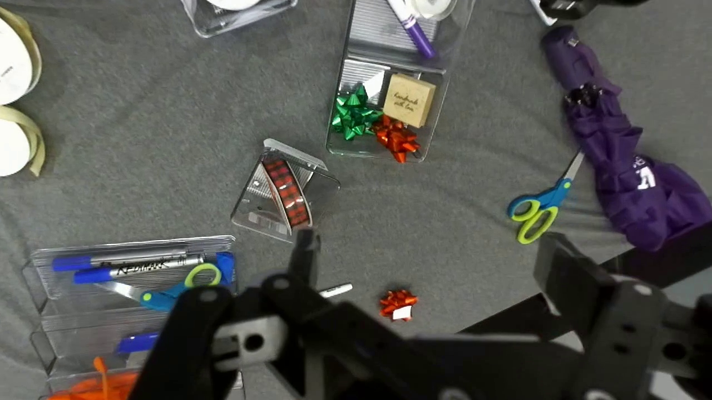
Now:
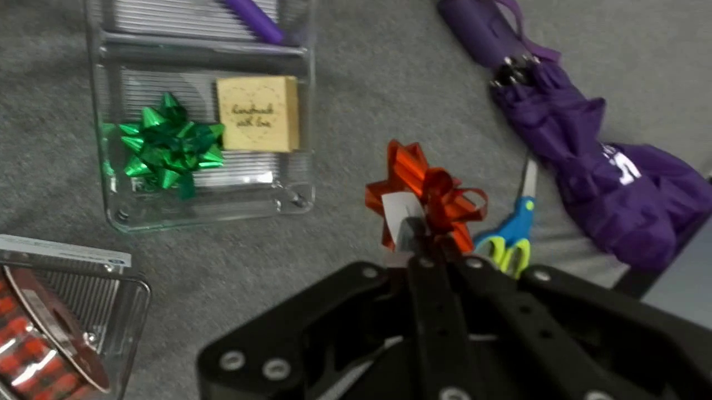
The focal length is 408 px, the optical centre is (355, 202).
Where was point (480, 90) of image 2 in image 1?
[556, 100]
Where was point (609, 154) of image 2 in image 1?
[638, 166]
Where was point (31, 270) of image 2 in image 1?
[291, 163]
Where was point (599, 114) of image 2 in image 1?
[636, 138]
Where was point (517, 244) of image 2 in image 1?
[548, 209]
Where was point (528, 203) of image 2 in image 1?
[566, 183]
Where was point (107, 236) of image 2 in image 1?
[312, 148]
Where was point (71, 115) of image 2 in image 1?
[312, 83]
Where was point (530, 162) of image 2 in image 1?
[579, 155]
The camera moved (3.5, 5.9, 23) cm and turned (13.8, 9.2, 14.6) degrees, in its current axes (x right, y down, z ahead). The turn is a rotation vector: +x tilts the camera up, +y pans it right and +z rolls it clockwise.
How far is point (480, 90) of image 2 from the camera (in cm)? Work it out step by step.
Match in image 1: (556, 100)
Lens distortion: small
With the camera's turn undone = (556, 100) rotated by (-13.8, -9.2, -14.6) degrees = (457, 168)
Disparity in y = 168 - 90 = 78 px
Pixels from centre = 168 - 202 = -34 px
Depth = (focal length · move down - pixels from centre · move ahead) / disparity = (408 · 5.9 - (-34) · 23) / 78 = (2407.2 - (-782)) / 78 = 3189.2 / 78 = 40.9 cm
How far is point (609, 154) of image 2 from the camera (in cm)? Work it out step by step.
Match in image 1: (638, 166)
Lens distortion: small
With the camera's turn undone = (638, 166) rotated by (-13.8, -9.2, -14.6) degrees = (544, 207)
Disparity in x = 544 - 609 = -65 px
Pixels from centre = 544 - 355 = 189 px
Depth = (focal length · move right - pixels from centre · move ahead) / disparity = (408 · 3.5 - 189 · 23) / (-65) = (1428 - 4347) / (-65) = -2919 / (-65) = 44.9 cm
